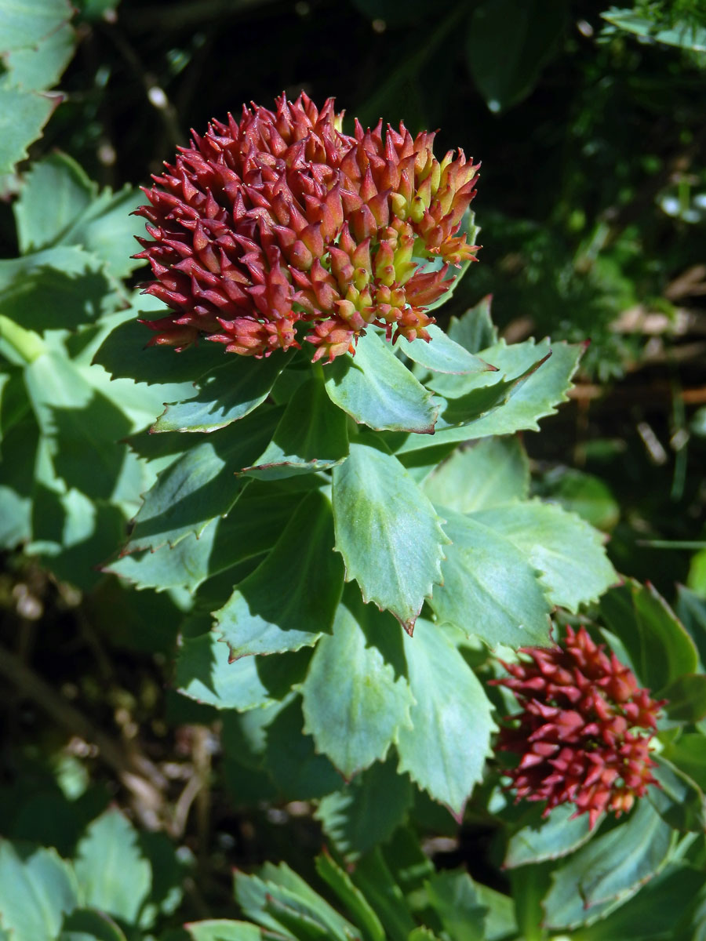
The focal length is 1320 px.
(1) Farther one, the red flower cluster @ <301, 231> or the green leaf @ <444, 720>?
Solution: the green leaf
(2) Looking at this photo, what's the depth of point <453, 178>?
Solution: ~18.6 centimetres
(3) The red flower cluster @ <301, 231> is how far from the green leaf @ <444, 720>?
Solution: ~8.5 centimetres
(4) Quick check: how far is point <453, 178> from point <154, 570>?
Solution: ~8.0 centimetres
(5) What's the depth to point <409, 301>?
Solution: ~18.5 centimetres
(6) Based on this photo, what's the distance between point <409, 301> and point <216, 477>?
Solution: ~4.0 centimetres
